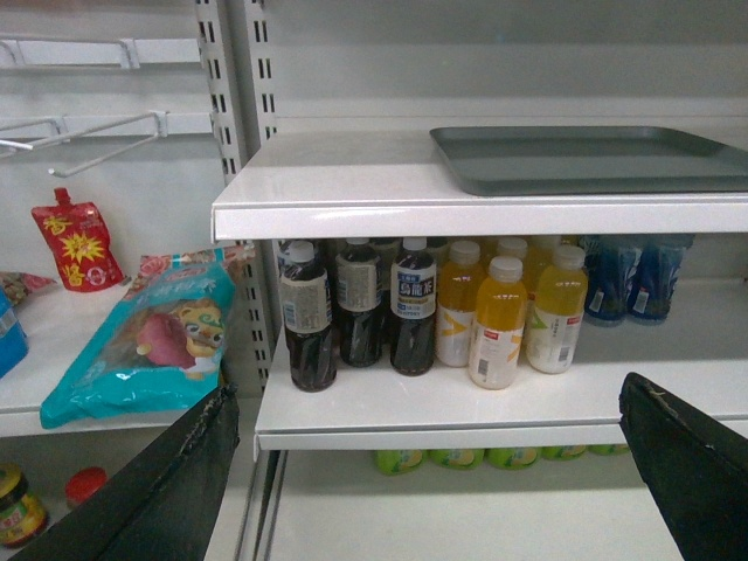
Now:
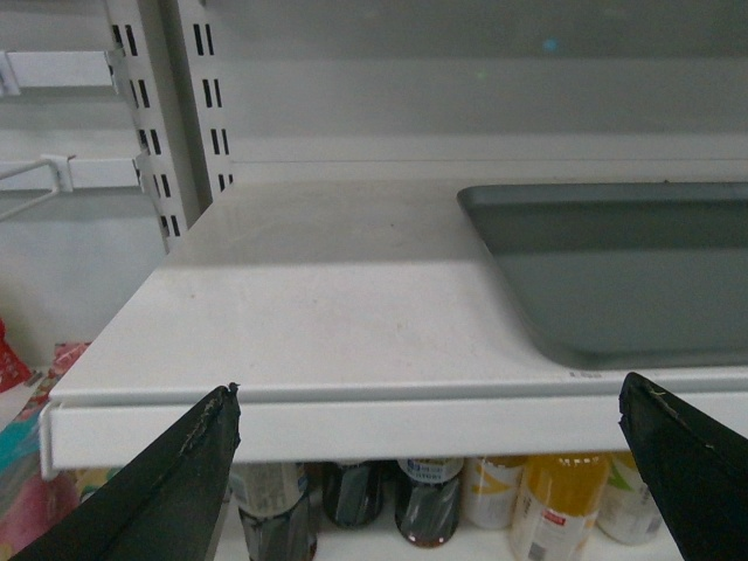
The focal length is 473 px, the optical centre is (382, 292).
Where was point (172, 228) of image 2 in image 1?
[230, 168]
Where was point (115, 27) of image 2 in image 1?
[201, 23]
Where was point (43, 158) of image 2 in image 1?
[150, 112]
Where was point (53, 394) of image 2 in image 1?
[212, 204]
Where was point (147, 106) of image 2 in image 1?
[219, 78]
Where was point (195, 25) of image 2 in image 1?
[255, 21]
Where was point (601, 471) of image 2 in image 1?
[519, 301]
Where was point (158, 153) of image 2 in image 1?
[224, 112]
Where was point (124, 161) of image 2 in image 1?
[203, 115]
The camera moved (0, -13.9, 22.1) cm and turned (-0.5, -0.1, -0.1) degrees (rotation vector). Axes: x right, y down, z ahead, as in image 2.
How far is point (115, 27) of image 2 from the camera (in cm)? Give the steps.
In image 1: (201, 23)
Lens distortion: small
Without the rotation = (201, 23) rotated by (0.5, 0.1, 0.1) degrees = (202, 17)
Disparity in x = 202 - 115 = 87 px
Pixels from centre = 202 - 382 = -180 px
Depth = (focal length · move right - pixels from centre · move ahead) / disparity = (473 · 0 - (-180) · 22.1) / 87 = (0 - (-3978)) / 87 = 3978 / 87 = 45.7 cm
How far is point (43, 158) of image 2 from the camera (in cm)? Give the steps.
In image 1: (150, 112)
Lens distortion: small
Without the rotation = (150, 112) rotated by (0.5, 0.1, 0.1) degrees = (151, 107)
Disparity in x = 151 - 43 = 108 px
Pixels from centre = 151 - 382 = -231 px
Depth = (focal length · move right - pixels from centre · move ahead) / disparity = (473 · 0 - (-231) · 22.1) / 108 = (0 - (-5105.1)) / 108 = 5105.1 / 108 = 47.3 cm
